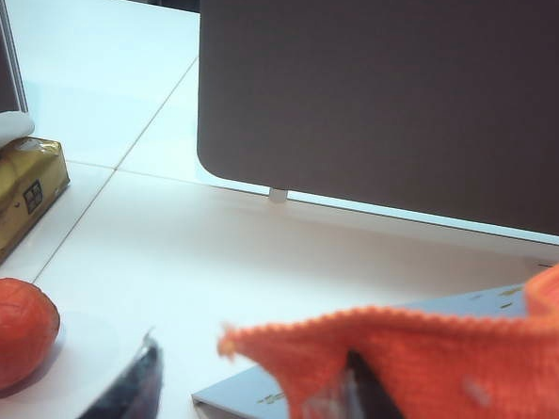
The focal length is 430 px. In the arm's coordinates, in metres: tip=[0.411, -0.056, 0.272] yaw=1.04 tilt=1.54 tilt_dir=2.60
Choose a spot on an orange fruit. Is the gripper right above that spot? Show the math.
Orange fruit: at (22, 324)
Spot straight below the gripper: below the picture
Gap right in the picture ~ -0.144 m
Gap up in the picture ~ 0.131 m
Picture right, in the arm's axes = (cos(yaw), sin(yaw)) = (cos(1.04), sin(1.04)) = (0.506, 0.862)
Picture up, in the arm's axes = (-sin(yaw), cos(yaw)) = (-0.862, 0.506)
Move = gap right * picture right + gap up * picture up = -0.144 * (0.506, 0.862) + 0.131 * (-0.862, 0.506) = (-0.186, -0.058) m
Goal = tip + move = (0.411, -0.056) + (-0.186, -0.058) = (0.225, -0.114) m
Distance to move = sqrt((-0.186)**2 + (-0.058)**2) = 0.195 m
Lined up (within 0.02 m)? 0.195 >= 0.02, so no
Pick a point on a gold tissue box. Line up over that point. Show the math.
Gold tissue box: at (25, 176)
Spot straight below the gripper: below the picture
Gap right in the picture ~ -0.224 m
Gap up in the picture ~ 0.291 m
Picture right, in the arm's axes = (cos(yaw), sin(yaw)) = (cos(1.04), sin(1.04)) = (0.506, 0.862)
Picture up, in the arm's axes = (-sin(yaw), cos(yaw)) = (-0.862, 0.506)
Move = gap right * picture right + gap up * picture up = -0.224 * (0.506, 0.862) + 0.291 * (-0.862, 0.506) = (-0.364, -0.046) m
Goal = tip + move = (0.411, -0.056) + (-0.364, -0.046) = (0.047, -0.102) m
Distance to move = sqrt((-0.364)**2 + (-0.046)**2) = 0.367 m
Lined up already (within 0.02 m)? 0.367 >= 0.02, so no
